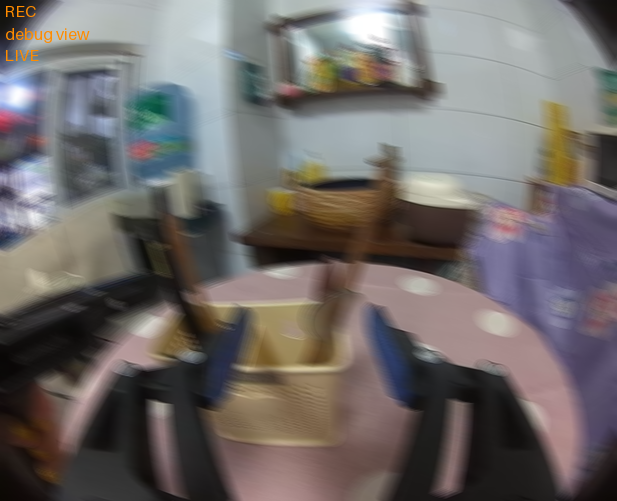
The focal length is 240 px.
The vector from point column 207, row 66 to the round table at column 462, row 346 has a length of 1.189 m.
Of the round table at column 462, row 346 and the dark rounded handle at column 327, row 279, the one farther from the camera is the round table.
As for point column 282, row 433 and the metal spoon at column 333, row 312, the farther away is point column 282, row 433.
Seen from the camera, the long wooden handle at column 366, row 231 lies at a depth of 0.158 m.
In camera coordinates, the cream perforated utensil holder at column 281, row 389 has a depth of 0.138 m.
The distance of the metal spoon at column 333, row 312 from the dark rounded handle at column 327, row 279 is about 0.035 m.
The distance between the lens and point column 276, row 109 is 1.048 m.
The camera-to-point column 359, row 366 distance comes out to 0.292 m.
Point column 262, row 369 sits 0.128 m from the camera.
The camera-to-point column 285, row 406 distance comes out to 0.150 m.
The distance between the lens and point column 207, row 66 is 0.697 m.
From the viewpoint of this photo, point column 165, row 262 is 0.174 m away.
